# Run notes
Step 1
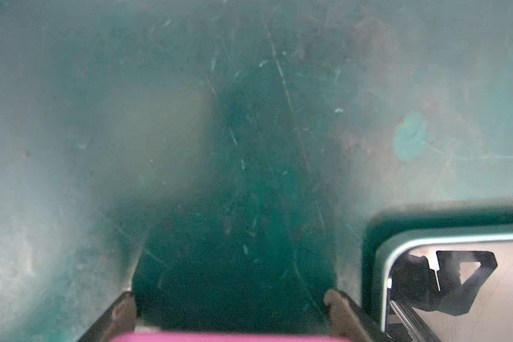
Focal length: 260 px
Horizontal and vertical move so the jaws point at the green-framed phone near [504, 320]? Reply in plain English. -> Adjust 3.9 inches right and 0.0 inches down.
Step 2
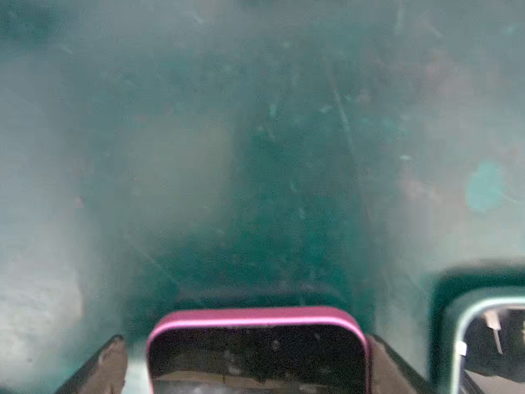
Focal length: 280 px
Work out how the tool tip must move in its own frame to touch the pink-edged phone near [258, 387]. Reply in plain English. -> 0.2 inches right, 0.3 inches down and 0.2 inches back in the gripper frame.
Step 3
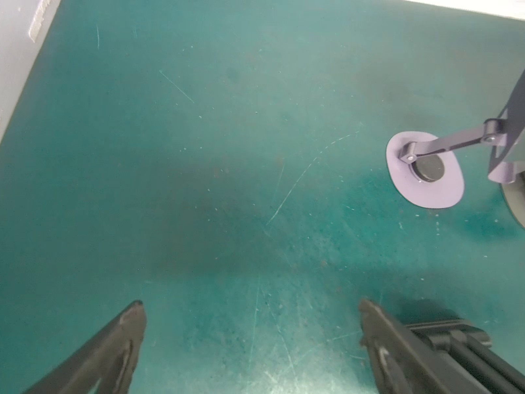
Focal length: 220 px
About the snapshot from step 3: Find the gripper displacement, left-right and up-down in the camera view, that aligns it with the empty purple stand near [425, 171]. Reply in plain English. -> The offset is 7.1 inches right and 0.1 inches up.
